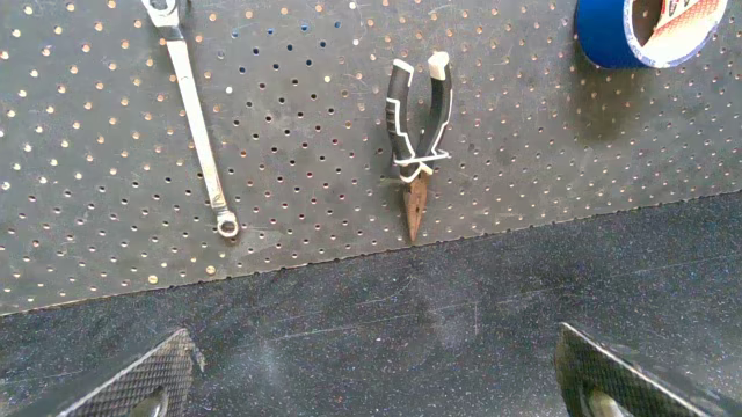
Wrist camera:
- the blue tape roll near x=644, y=29 lateral offset from the fingertips (cm): 22.5 right
- Hand cam up/down from the gripper's centerline for the blue tape roll near x=644, y=29: up
- claw alignment to the silver wrench near x=198, y=116 (cm): 14.1 left and 0.9 up
- TCP to the blue tape roll near x=644, y=29 along tool axis (cm): 30.6
- fingertips to the silver wrench near x=198, y=116 along approach axis (cm): 21.2
